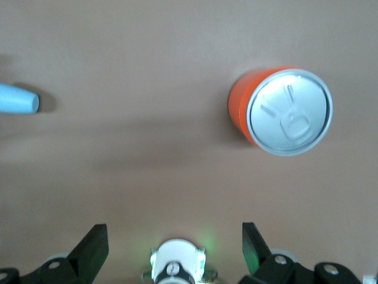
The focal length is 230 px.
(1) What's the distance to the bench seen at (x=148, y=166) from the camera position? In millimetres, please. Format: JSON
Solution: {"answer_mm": 697}
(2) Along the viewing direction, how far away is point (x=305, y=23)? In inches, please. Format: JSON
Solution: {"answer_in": 23}
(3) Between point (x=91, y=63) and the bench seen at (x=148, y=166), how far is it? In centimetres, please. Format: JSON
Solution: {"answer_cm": 33}
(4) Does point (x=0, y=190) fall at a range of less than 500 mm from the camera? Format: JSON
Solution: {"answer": false}
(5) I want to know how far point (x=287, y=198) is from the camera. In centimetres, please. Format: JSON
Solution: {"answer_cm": 71}
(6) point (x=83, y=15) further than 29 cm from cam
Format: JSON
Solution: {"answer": true}
